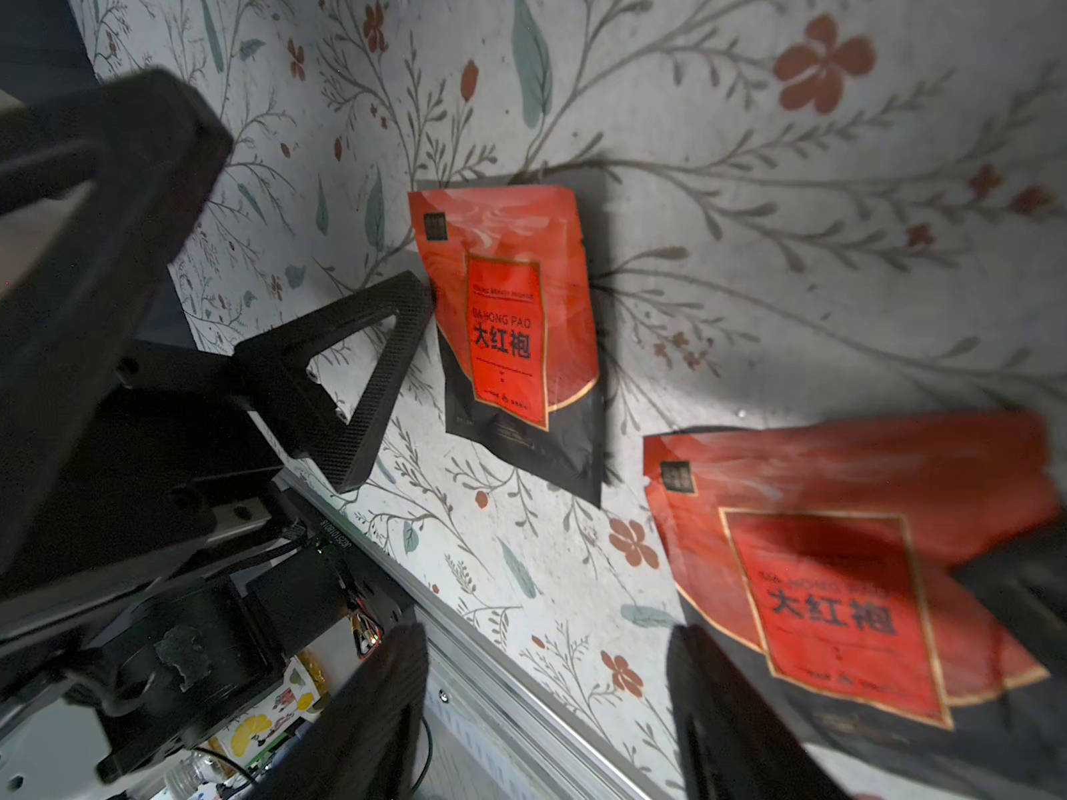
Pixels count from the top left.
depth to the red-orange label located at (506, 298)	0.138 metres
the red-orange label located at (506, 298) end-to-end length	0.047 metres
